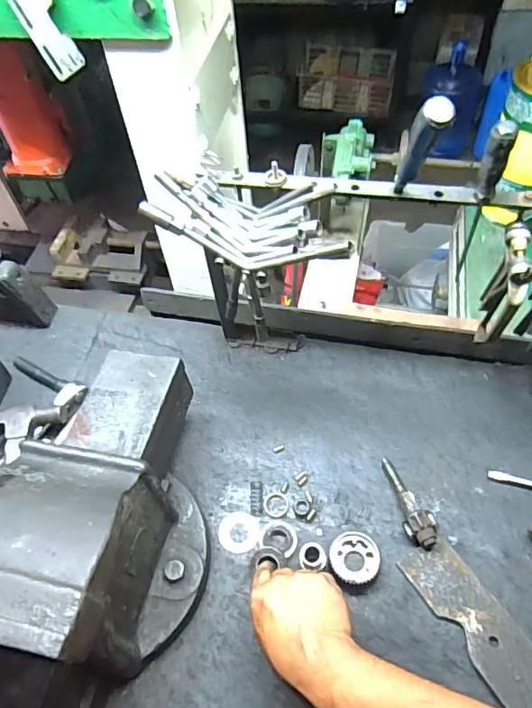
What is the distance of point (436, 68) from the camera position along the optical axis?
93.21 inches

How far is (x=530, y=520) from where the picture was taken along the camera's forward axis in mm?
648

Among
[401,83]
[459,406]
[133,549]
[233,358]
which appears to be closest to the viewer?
[133,549]

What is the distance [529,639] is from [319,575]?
0.839ft

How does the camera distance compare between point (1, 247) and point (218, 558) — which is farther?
point (1, 247)

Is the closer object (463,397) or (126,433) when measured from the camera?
(126,433)

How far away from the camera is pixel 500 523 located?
25.67 inches

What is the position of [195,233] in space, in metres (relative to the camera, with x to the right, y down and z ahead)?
(-0.077, -0.131, 0.553)

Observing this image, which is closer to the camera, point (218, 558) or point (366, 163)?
point (218, 558)

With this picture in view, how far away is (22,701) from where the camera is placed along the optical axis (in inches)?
17.52

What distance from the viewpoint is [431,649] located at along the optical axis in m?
0.578

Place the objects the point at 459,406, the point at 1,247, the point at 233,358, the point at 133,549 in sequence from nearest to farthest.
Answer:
the point at 133,549, the point at 459,406, the point at 233,358, the point at 1,247

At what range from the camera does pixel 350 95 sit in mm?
2490

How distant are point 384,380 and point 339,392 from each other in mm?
73

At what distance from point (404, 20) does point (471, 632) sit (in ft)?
7.853

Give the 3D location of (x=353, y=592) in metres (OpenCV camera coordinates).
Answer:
(0.106, 0.287, 0.614)

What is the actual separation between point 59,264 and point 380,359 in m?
0.778

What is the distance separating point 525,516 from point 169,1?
0.782 meters

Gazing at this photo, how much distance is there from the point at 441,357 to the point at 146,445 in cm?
47.9

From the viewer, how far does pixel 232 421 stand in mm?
774

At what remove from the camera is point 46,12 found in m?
0.627

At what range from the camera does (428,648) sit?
579 mm

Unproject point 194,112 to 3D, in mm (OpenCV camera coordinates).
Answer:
(-108, -365, 767)
